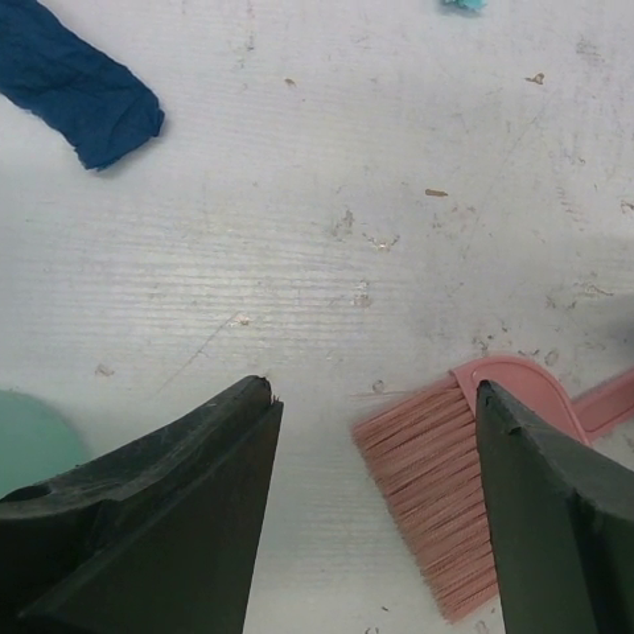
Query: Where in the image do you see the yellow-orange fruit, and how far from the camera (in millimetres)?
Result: I don't see any yellow-orange fruit in this image.
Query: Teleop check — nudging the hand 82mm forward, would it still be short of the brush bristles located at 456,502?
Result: Nope
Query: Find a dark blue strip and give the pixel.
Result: 53,79
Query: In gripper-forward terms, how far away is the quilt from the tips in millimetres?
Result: I can't tell, because I don't see any quilt.
